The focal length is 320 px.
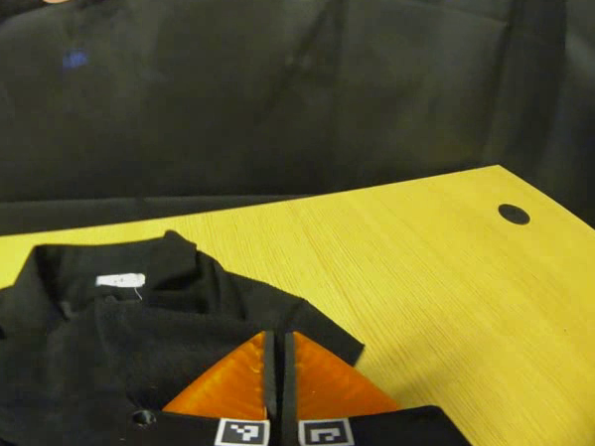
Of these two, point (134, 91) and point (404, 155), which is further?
point (404, 155)

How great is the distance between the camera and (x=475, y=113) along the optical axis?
0.419 meters

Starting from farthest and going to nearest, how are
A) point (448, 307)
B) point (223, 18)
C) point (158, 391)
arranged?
point (223, 18) > point (448, 307) > point (158, 391)

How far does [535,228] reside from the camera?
346mm

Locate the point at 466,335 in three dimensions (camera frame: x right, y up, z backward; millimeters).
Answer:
(141, -111, -223)

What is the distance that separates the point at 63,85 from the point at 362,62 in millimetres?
428

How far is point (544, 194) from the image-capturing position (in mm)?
423

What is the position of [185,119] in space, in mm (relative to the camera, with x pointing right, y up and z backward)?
(-150, 153, -378)

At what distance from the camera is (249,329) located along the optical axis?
21.8cm

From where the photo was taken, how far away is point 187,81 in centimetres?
34.5

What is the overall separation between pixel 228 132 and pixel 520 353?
0.446m

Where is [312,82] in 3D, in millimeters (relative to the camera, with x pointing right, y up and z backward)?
(22, 217, -393)

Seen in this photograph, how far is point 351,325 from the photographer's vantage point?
0.802 ft

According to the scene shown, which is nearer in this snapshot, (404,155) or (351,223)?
(351,223)

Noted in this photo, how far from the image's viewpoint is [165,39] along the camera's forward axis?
0.985 ft

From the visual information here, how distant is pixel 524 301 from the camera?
246 mm

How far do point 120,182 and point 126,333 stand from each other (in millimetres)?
298

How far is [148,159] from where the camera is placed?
399mm

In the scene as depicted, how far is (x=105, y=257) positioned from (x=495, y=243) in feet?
1.414

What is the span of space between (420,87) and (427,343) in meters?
0.404

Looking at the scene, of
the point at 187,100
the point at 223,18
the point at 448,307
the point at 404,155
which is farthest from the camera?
the point at 404,155

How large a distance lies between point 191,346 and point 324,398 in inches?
5.54
